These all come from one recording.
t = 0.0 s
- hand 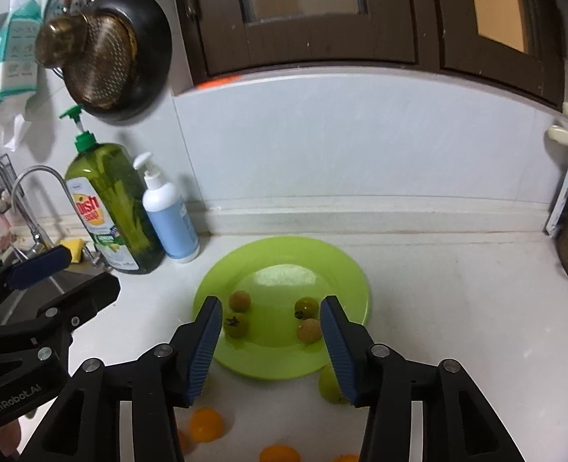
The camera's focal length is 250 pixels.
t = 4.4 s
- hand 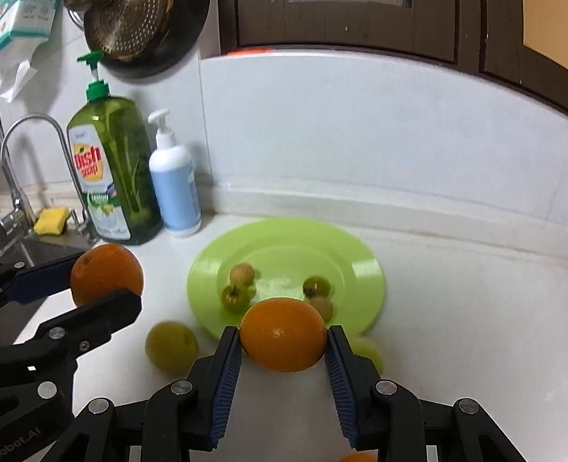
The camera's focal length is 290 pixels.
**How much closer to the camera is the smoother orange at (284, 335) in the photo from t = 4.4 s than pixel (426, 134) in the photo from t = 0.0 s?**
202 mm

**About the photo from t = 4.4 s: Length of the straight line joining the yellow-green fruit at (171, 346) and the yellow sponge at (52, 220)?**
492 mm

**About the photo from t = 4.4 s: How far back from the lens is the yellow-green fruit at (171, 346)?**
209 mm

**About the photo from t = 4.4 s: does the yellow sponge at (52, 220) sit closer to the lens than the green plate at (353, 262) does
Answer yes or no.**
no

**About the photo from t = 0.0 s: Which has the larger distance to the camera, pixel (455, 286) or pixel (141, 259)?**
pixel (141, 259)

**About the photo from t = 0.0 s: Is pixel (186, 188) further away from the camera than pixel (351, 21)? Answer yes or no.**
yes

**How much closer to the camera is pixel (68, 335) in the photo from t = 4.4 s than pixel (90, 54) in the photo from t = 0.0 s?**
141 mm

